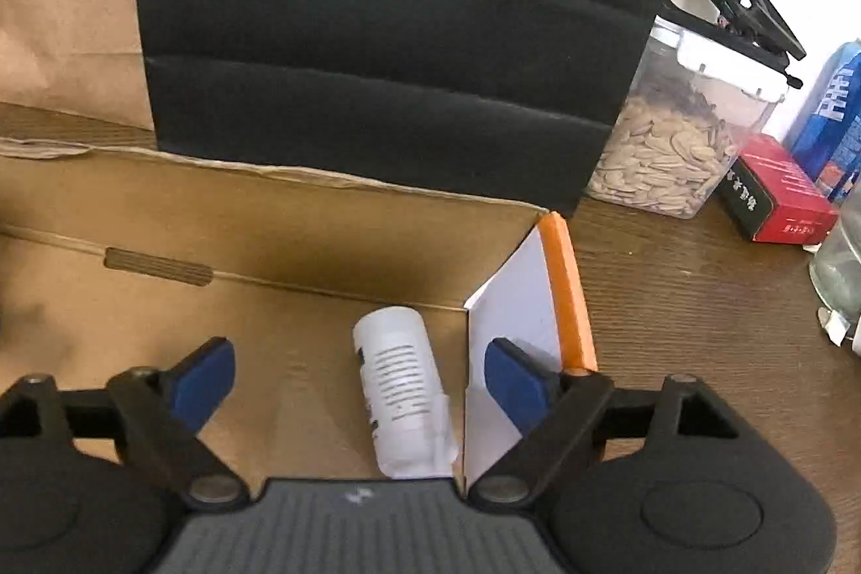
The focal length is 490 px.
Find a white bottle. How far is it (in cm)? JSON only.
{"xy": [413, 433], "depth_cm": 15.5}
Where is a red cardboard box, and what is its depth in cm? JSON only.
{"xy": [766, 191], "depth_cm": 25.2}
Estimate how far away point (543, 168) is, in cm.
25.1
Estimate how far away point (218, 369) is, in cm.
11.9
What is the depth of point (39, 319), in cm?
19.2
